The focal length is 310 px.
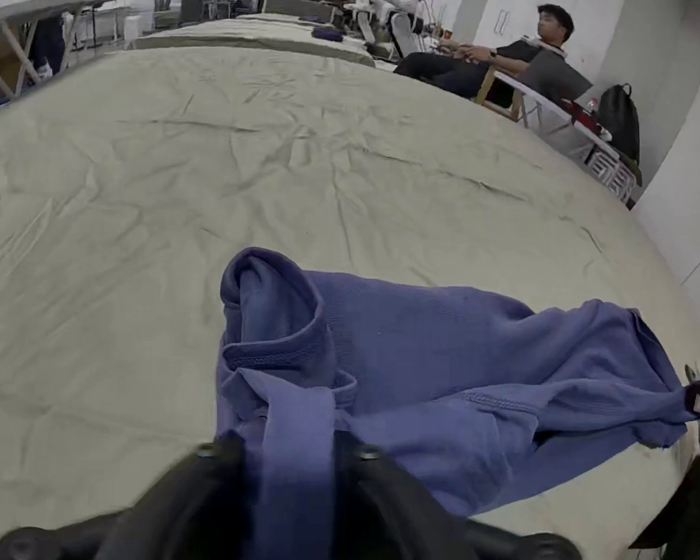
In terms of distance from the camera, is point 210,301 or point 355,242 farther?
point 355,242

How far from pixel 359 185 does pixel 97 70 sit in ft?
2.318

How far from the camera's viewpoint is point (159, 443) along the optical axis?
111mm

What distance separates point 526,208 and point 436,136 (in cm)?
19.3

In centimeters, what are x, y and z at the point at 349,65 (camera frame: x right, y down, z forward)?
(2.5, -63.3, 78.4)

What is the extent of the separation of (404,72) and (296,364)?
2021 mm

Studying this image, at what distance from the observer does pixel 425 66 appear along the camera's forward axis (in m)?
1.457

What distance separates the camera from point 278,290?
0.136 meters

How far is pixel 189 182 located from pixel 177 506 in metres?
0.251

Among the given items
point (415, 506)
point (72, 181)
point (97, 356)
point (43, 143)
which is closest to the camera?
point (415, 506)

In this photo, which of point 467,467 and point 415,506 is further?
point 467,467

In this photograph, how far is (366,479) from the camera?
7.5cm

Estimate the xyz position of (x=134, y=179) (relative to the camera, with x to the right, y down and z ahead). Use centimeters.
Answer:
(-18.5, -9.3, 21.9)

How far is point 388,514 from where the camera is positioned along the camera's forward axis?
6.1 cm

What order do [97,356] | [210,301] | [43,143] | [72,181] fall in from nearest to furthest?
[97,356] → [210,301] → [72,181] → [43,143]

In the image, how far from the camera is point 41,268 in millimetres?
139

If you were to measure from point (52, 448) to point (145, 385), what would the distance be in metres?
0.063

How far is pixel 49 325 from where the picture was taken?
0.396ft

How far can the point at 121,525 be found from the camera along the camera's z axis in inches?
1.66

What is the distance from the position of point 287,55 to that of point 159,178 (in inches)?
29.26

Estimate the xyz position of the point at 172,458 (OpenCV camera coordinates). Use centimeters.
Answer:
(-7.8, 8.3, 10.9)

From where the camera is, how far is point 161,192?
0.714 feet

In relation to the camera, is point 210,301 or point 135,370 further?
point 210,301
